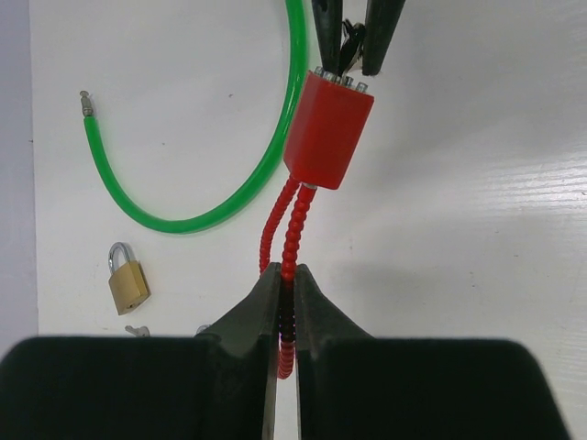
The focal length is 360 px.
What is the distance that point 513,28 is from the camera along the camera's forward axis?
18.1cm

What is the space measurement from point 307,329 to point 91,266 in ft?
1.404

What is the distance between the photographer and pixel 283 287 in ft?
0.418

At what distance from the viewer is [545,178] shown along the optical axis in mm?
174

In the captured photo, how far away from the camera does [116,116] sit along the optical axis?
1.283 ft

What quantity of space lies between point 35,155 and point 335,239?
505 mm

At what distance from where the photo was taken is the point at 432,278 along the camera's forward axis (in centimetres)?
20.5

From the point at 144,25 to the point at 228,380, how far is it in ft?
1.363

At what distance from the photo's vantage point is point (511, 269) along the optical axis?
0.599ft

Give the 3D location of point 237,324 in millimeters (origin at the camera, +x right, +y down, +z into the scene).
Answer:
(-14, 23, 83)

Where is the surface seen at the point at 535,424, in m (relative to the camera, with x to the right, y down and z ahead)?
(0.020, 0.017, 0.030)

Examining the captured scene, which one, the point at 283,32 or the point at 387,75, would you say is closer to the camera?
the point at 387,75

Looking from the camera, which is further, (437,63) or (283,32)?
(283,32)

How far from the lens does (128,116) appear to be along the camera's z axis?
1.237 ft

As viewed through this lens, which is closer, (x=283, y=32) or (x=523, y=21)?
(x=523, y=21)

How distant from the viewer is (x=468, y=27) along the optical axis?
0.192 metres

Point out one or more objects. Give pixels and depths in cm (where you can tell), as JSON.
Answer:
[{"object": "red padlock", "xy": [327, 128], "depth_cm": 10.1}, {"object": "red beaded cable shackle", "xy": [292, 225]}]

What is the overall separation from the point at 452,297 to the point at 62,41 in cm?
55.5
